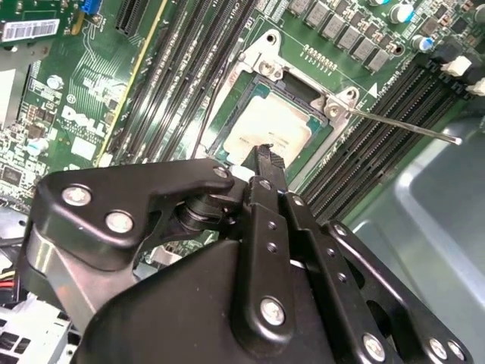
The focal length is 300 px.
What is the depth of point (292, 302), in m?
0.070
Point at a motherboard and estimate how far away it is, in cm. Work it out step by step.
Location: (142, 81)
Endpoints: (18, 111), (459, 111)
Size in the image = 459 - 18 = 441 px
Real size ≈ 26.4 cm
Distance = focal length × real size / size in the image = 300 × 26.4 / 441 = 18.0 cm
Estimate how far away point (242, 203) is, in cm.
11.8
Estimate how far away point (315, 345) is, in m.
0.069
